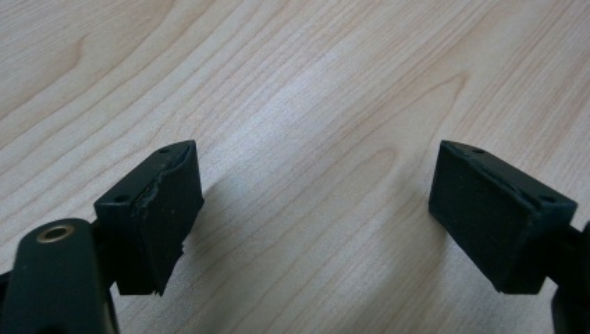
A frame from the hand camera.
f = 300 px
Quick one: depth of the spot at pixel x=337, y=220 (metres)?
0.100 metres.
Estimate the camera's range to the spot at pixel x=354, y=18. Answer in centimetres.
13.8 centimetres.
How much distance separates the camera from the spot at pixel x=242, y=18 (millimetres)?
138 millimetres.
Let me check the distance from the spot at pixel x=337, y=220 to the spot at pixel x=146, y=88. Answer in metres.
0.092 metres.
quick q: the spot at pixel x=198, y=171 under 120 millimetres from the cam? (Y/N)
Y.
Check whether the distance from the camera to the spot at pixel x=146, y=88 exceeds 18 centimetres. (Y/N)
N.
